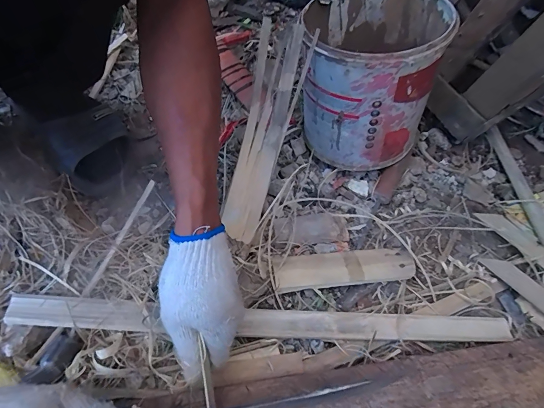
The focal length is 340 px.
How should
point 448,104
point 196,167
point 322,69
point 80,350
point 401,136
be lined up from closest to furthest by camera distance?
point 196,167
point 80,350
point 322,69
point 401,136
point 448,104

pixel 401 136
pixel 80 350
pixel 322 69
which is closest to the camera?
pixel 80 350

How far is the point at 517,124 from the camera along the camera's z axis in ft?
2.127

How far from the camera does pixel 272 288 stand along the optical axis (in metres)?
0.419

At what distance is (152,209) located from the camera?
0.480m

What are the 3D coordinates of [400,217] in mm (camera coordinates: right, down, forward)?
(187, 20, 500)

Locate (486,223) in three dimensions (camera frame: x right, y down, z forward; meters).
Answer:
(0.309, 0.028, 0.495)

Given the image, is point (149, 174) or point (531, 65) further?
point (531, 65)

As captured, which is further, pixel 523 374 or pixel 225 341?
pixel 523 374

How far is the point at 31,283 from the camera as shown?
0.379 metres

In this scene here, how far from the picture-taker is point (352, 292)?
44.0 centimetres

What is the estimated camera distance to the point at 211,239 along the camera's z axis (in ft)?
1.043

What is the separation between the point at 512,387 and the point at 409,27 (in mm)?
460

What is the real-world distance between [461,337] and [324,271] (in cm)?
17.8

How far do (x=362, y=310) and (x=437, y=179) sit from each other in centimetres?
27.8

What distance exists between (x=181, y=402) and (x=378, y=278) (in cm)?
26.3

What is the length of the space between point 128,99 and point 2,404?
1.491ft

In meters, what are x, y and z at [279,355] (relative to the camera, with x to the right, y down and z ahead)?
(0.009, 0.171, 0.384)

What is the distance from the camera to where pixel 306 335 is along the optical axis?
1.276ft

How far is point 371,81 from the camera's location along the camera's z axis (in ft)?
1.280

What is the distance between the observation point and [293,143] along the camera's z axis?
547 millimetres

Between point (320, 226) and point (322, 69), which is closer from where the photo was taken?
point (322, 69)

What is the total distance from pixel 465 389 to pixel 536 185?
391 millimetres
